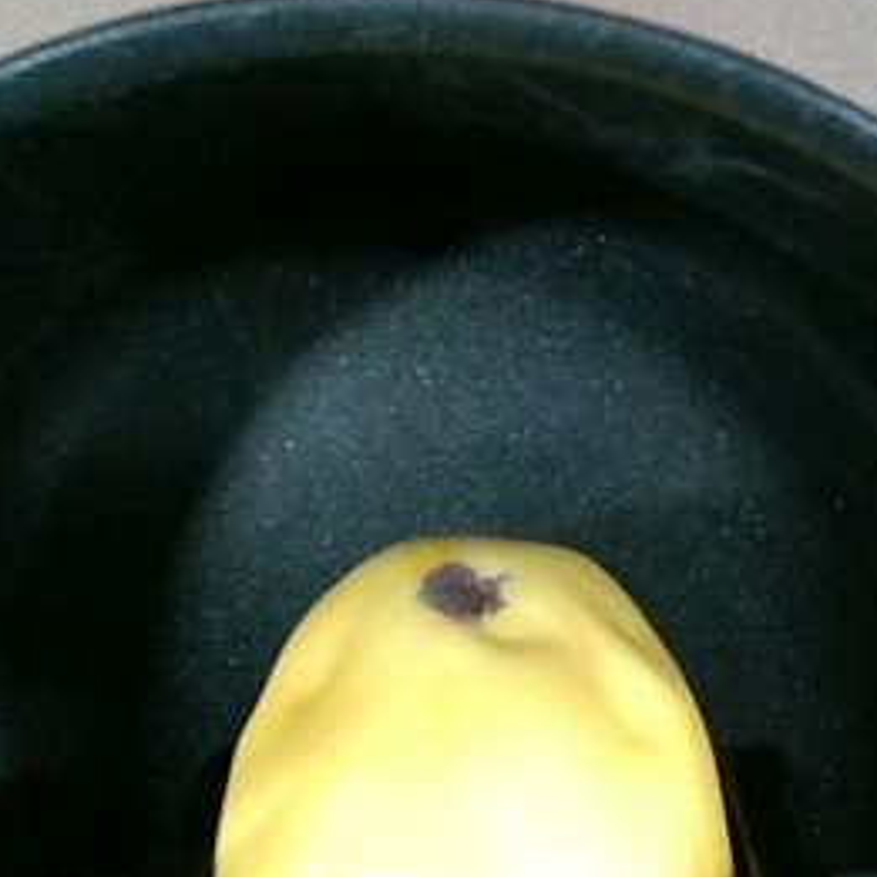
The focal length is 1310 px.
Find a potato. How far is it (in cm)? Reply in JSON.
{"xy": [472, 868], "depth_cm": 10.1}
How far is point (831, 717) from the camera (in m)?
0.191
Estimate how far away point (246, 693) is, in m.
0.197
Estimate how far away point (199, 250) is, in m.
0.186
